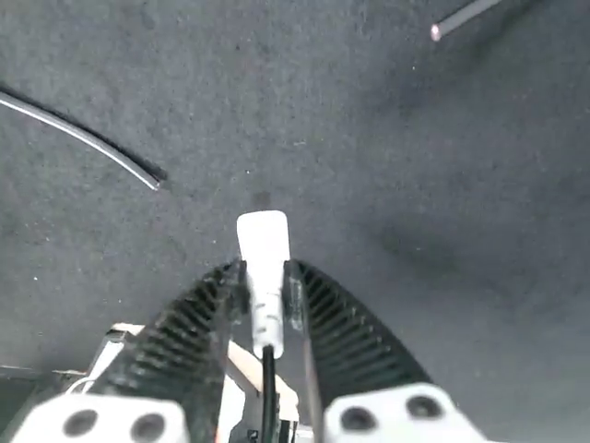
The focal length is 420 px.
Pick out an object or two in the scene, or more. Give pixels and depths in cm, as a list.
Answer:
- white plug [263,242]: 13.1 cm
- desk [442,165]: 18.0 cm

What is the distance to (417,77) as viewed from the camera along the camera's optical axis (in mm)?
162

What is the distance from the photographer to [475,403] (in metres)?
0.263

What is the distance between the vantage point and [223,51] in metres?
0.164

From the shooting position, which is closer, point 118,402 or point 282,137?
point 118,402

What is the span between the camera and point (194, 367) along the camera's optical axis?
0.089 m

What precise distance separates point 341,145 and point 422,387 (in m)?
0.118

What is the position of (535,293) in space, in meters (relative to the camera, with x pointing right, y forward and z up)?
(0.123, 0.210, -0.038)

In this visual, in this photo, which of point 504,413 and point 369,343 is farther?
point 504,413

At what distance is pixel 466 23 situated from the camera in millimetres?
150

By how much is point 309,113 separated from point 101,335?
0.198 metres

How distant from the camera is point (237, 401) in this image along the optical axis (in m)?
0.274

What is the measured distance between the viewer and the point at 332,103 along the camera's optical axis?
0.171 metres

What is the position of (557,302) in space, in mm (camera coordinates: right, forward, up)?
(135, 212, -44)

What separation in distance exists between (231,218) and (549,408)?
0.229 m

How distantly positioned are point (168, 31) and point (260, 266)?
0.100 metres

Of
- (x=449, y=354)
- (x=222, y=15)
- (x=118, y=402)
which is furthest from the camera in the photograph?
(x=449, y=354)

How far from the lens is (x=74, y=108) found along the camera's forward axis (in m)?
0.184
